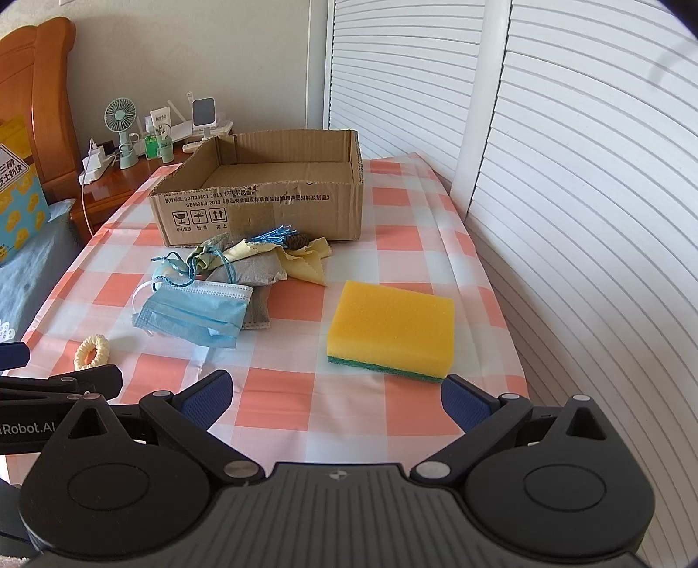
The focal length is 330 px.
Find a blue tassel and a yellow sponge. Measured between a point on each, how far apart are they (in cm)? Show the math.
Blue tassel: at (277, 237), depth: about 33.0 cm
Yellow sponge: at (388, 330), depth: about 24.8 cm
Offset across the image: about 13.5 cm
Depth offset = 33.0 - 24.8 = 8.2 cm
Straight-line distance = sqrt(offset across the image^2 + depth offset^2) = sqrt(13.5^2 + 8.2^2) = 15.8 cm
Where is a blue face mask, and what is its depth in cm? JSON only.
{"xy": [204, 312], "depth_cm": 25.2}
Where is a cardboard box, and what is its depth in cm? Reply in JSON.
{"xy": [231, 190], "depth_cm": 32.4}
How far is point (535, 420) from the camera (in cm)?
7.5
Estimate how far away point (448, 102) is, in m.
0.488
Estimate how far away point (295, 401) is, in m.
0.238
